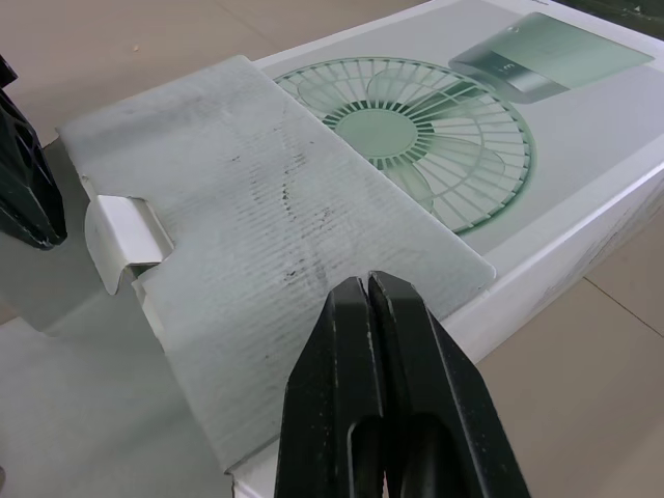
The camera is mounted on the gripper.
(1) Camera distance of the point at (291, 260)? Give it in cm.
Solution: 11.4cm
(2) I need to know which is nearer the camera, the point at (414, 159) or the point at (145, 283).
Solution: the point at (145, 283)
(3) What's nearer the camera in this picture, the point at (147, 470) or the point at (523, 212)?
Solution: the point at (523, 212)
(4) How far does the camera sit from the point at (578, 83)? Give it in cm.
Solution: 16.7cm
(5) Find the real distance, not the image one, between the point at (145, 283) and the point at (523, 212). Give it in cm.
Solution: 11.3cm
(6) How much distance separates the camera from the point at (413, 79)? Give it in cm.
Solution: 17.4cm
(7) Could you work out the distance between the point at (291, 260) and the point at (147, 470)? Give it in cm.
Solution: 10.6cm
